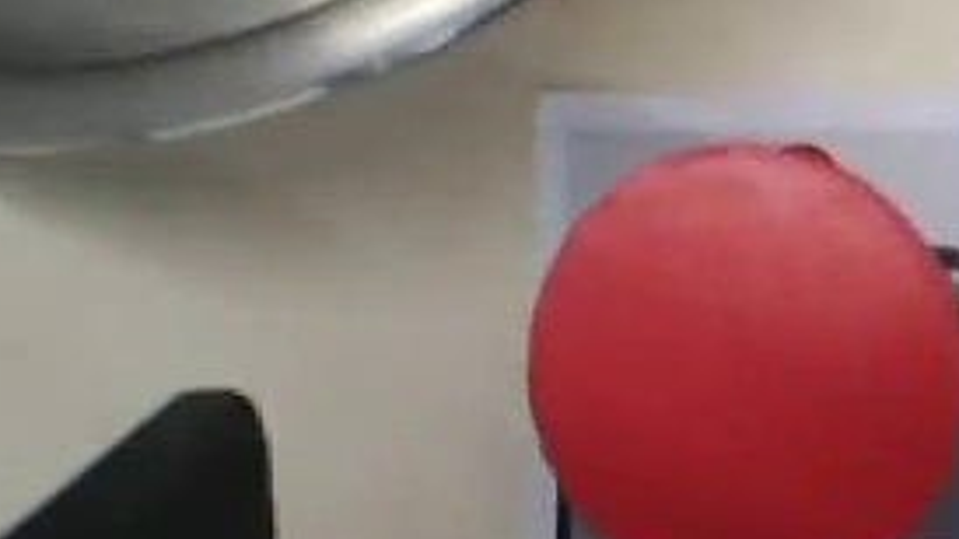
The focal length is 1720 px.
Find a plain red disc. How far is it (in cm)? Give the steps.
Position in the image: (750, 348)
Opposite edges: (588, 213), (909, 535)
Size in the image = sqrt((909 - 588)^2 + (535 - 213)^2) = 455 px
Physical size ≈ 3.4 cm
Distance from the camera = focal length * physical size / size in the image = 1720 * 3.4 / 455 = 12.9 cm
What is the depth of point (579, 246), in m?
0.14
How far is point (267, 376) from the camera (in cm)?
19.5
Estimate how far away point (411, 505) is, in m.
0.19
